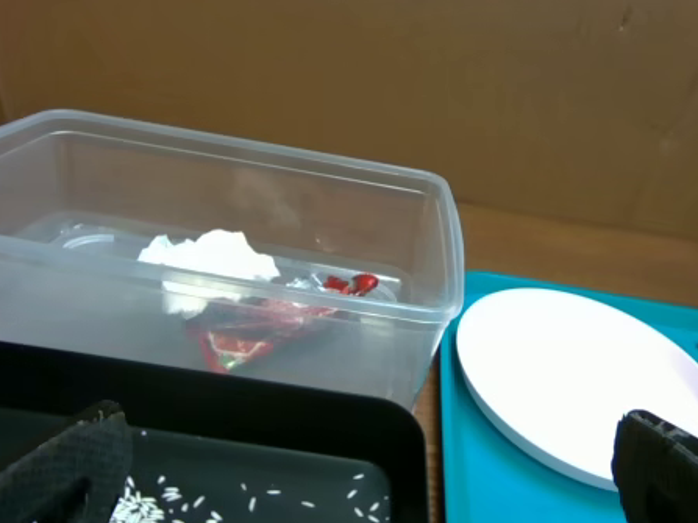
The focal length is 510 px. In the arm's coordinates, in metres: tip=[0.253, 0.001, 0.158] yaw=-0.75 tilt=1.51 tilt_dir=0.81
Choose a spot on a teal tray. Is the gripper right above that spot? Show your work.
Teal tray: pixel (509, 494)
Where the gripper would land: below the image
Gap right in the image ≈ 0.104 m
Gap up in the image ≈ 0.110 m
Image right, in the arm's axes = (cos(yaw), sin(yaw)) = (cos(-0.75), sin(-0.75)) = (0.732, -0.682)
Image up, in the arm's axes = (-sin(yaw), cos(yaw)) = (0.682, 0.732)
Move = gap right × image right + gap up × image up = 0.104 × (0.732, -0.682) + 0.110 × (0.682, 0.732) = (0.151, 0.010) m
Target = tip + move = (0.253, 0.001) + (0.151, 0.010) = (0.404, 0.011) m
Length of the move = √(0.151² + 0.010²) = 0.151 m
Lined up (within 0.02 m)? 0.151 ≥ 0.02, so no
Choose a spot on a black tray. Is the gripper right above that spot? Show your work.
Black tray: pixel (242, 437)
Where the gripper would land: below the image
Gap right in the image ≈ -0.045 m
Gap up in the image ≈ 0.125 m
Image right, in the arm's axes = (cos(yaw), sin(yaw)) = (cos(-0.75), sin(-0.75)) = (0.732, -0.682)
Image up, in the arm's axes = (-sin(yaw), cos(yaw)) = (0.682, 0.732)
Move = gap right × image right + gap up × image up = -0.045 × (0.732, -0.682) + 0.125 × (0.682, 0.732) = (0.052, 0.122) m
Target = tip + move = (0.253, 0.001) + (0.052, 0.122) = (0.305, 0.123) m
Length of the move = √(0.052² + 0.122²) = 0.133 m
Lined up (within 0.02 m)? 0.133 ≥ 0.02, so no
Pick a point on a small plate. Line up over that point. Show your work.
Small plate: pixel (569, 364)
Where the gripper would land: below the image
Gap right in the image ≈ 0.173 m
Gap up in the image ≈ 0.219 m
Image right, in the arm's axes = (cos(yaw), sin(yaw)) = (cos(-0.75), sin(-0.75)) = (0.732, -0.682)
Image up, in the arm's axes = (-sin(yaw), cos(yaw)) = (0.682, 0.732)
Move = gap right × image right + gap up × image up = 0.173 × (0.732, -0.682) + 0.219 × (0.682, 0.732) = (0.276, 0.042) m
Target = tip + move = (0.253, 0.001) + (0.276, 0.042) = (0.529, 0.043) m
Length of the move = √(0.276² + 0.042²) = 0.279 m
Lined up already (within 0.02 m)? 0.279 ≥ 0.02, so no
